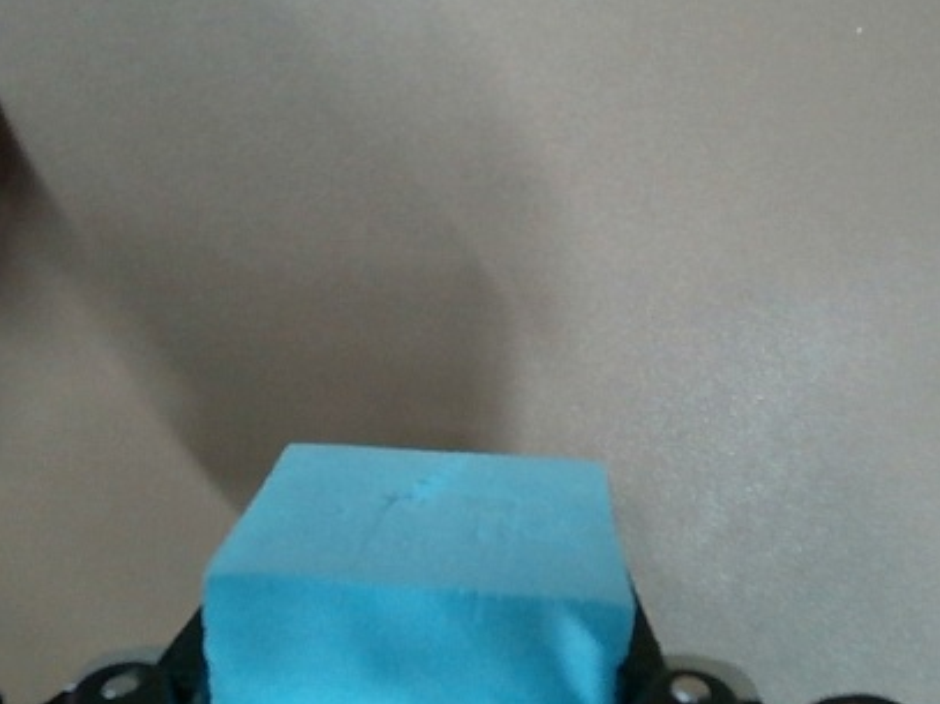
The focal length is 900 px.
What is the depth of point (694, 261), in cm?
21.3
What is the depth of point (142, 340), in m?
0.215
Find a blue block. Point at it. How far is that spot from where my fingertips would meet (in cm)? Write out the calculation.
Where the fingertips would meet: pixel (429, 634), depth ≈ 16.4 cm
Blue block: pixel (419, 610), depth ≈ 12.0 cm
Forward = object depth − fingertip depth = 12.0 − 16.4 = -4.4 cm
Right of the fingertips ≈ 0.1 cm
Down from the fingertips ≈ -2.0 cm
Straight-line distance = √(forward² + right² + down²) = √((-4.4)² + 0.1² + (-2.0)²) = 4.8 cm
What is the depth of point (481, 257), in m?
0.212
